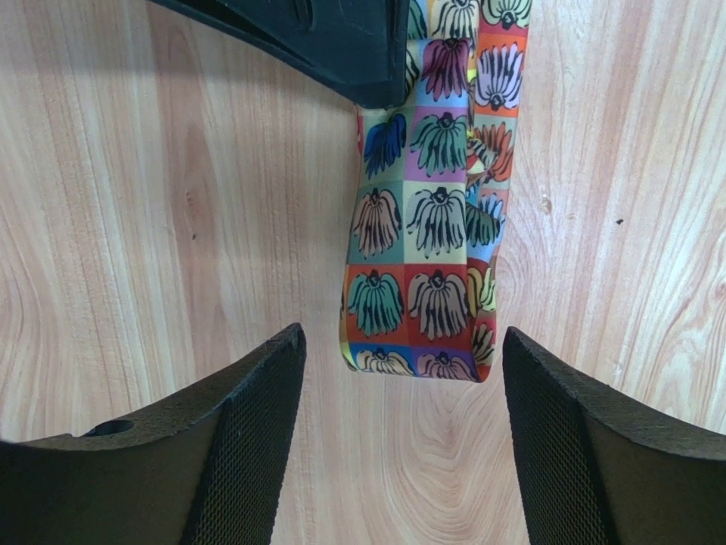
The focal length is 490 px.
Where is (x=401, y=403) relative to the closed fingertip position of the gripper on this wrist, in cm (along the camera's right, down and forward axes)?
(0.4, 3.2, 4.7)

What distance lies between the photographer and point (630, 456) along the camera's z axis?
0.061m

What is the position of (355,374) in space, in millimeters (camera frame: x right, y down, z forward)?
(-3, 40, 192)

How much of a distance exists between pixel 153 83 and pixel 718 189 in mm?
190

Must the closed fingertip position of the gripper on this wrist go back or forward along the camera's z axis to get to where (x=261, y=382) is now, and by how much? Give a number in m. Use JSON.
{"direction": "back", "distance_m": 0.044}

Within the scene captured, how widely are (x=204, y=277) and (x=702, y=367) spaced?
0.638 ft

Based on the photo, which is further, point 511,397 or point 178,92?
point 178,92

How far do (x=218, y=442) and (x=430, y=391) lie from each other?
0.402 ft

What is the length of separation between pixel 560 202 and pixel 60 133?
166 mm

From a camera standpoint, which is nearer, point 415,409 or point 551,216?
point 551,216

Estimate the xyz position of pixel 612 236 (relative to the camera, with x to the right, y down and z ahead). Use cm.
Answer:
(8.9, -1.3, 16.7)

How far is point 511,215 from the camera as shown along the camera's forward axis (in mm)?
166

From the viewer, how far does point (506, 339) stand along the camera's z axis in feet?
0.450

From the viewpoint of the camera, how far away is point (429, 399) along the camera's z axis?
19.4 centimetres

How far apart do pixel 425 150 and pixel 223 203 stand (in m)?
0.075

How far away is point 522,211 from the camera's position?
16.6 centimetres

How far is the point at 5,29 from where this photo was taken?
0.513 ft

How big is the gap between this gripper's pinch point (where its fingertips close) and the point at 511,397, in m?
0.036

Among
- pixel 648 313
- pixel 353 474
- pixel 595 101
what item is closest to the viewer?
pixel 595 101

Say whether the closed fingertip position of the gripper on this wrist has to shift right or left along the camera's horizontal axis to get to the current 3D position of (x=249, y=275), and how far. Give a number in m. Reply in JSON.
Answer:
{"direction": "left", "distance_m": 0.052}

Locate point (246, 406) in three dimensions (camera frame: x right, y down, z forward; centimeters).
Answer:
(-2.2, 2.5, 9.5)

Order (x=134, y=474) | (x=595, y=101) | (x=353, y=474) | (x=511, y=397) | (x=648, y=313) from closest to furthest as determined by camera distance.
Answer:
(x=134, y=474)
(x=511, y=397)
(x=595, y=101)
(x=648, y=313)
(x=353, y=474)

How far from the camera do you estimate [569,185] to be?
162 mm

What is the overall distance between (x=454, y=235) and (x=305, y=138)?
6.3 centimetres

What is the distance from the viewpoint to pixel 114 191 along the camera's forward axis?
0.172 m

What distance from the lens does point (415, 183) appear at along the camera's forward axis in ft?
0.440
